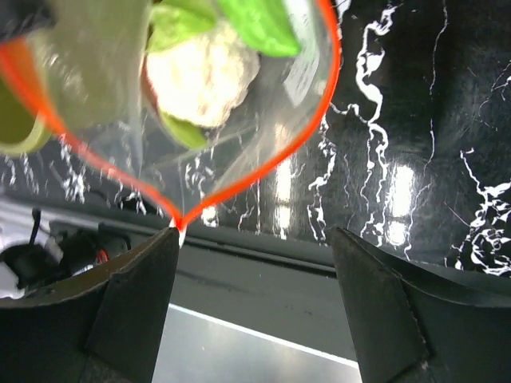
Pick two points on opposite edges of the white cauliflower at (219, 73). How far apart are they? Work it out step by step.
Physical size ≈ 9.6 cm
Edges: (158, 103), (257, 55)
Size in the image = sqrt((257 - 158)^2 + (103 - 55)^2) = 110 px
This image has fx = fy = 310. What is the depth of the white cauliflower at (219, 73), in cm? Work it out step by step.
Distance from the camera = focal length * physical size / size in the image = 310 * 9.6 / 110 = 27.1 cm
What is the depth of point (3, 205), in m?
0.653
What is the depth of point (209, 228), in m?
0.438
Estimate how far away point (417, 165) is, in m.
0.301
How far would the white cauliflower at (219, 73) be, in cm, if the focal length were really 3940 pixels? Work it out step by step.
Distance from the camera = focal length * physical size / size in the image = 3940 * 9.6 / 110 = 343.9 cm
